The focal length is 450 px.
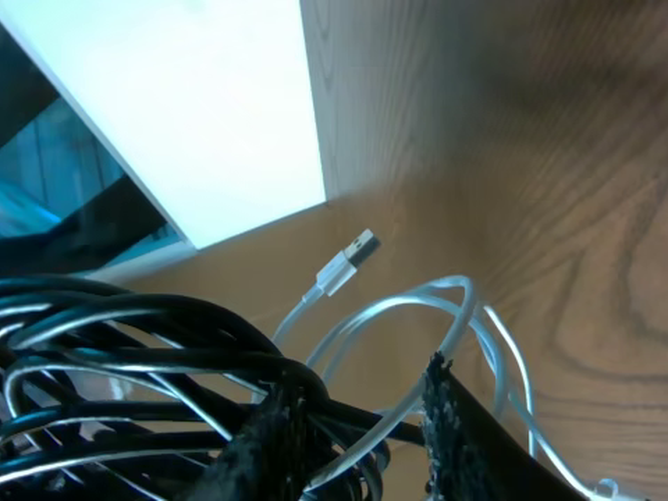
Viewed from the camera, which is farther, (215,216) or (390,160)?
(215,216)

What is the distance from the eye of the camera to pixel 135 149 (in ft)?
2.579

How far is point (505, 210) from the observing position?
0.302 metres

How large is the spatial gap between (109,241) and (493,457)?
117.1cm

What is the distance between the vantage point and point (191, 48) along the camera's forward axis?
645mm

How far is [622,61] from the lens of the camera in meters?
0.173

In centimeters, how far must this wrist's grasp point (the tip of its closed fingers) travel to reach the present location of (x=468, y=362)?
44.5

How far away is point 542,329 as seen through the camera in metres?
0.313

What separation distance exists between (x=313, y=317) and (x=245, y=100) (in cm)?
48.9

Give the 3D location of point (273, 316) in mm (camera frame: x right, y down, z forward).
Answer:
(-140, 154, 1057)

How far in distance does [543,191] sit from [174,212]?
0.859 meters

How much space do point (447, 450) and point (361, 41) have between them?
43.7 cm

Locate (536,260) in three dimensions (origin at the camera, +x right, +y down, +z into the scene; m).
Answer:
(0.131, 0.007, 0.288)

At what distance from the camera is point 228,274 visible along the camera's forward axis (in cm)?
109.9

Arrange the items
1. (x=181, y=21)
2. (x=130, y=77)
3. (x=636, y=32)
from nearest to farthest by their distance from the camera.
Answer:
1. (x=636, y=32)
2. (x=181, y=21)
3. (x=130, y=77)

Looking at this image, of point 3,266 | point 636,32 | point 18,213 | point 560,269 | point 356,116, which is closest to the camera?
point 636,32

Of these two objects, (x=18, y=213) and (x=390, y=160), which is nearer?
(x=390, y=160)

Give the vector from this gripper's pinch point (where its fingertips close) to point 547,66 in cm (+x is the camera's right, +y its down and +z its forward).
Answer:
(10.1, -12.4, 11.9)

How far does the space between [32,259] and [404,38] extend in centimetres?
102.7

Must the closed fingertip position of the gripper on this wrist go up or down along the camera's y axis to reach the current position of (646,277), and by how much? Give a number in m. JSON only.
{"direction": "up", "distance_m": 0.022}

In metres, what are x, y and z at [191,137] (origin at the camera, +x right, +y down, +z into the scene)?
(-0.249, -0.199, 0.796)

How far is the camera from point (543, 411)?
0.359 meters

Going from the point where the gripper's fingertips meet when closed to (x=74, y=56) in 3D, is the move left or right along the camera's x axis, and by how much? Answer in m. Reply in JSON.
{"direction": "left", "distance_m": 0.349}

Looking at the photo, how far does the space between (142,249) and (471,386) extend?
89.3 centimetres

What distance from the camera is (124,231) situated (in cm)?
108.2

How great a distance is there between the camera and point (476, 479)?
0.221 ft

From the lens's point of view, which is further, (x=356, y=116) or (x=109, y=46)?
(x=109, y=46)
